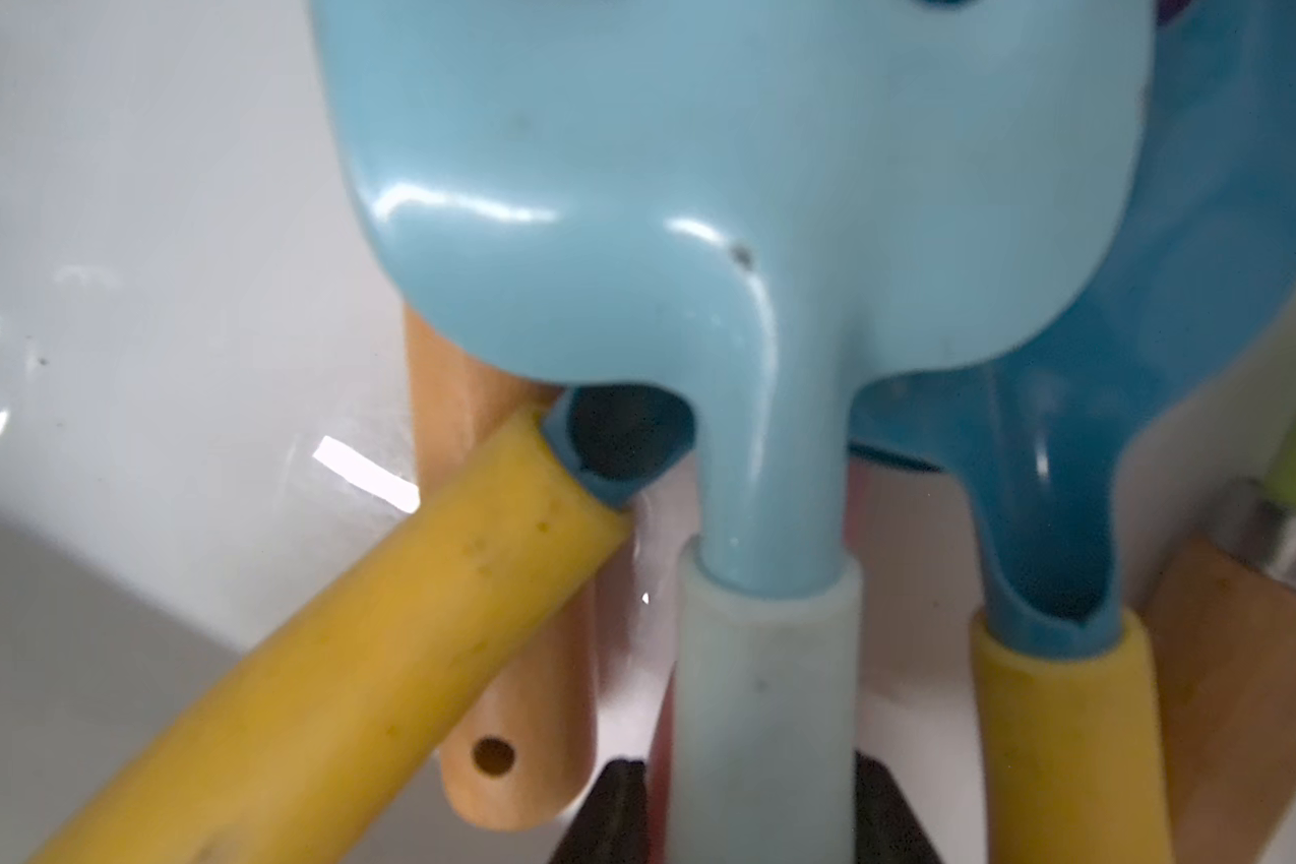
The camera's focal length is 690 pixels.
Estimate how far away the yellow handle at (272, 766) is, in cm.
6.6
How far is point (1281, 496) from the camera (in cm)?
8.6
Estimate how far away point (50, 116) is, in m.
0.09
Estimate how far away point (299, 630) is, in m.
0.07
